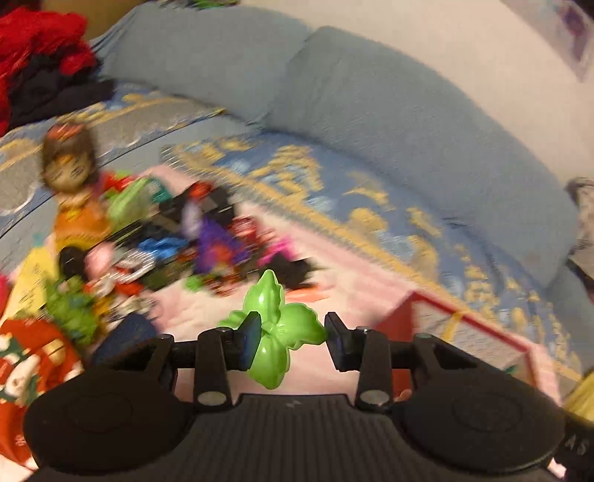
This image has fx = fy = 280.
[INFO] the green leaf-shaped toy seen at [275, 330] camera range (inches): 5.7
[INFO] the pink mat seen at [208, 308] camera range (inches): 12.6
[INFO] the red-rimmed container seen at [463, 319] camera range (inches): 12.6
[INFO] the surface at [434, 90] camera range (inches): 31.2
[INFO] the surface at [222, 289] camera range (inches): 13.4
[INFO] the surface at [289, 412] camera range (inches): 2.3
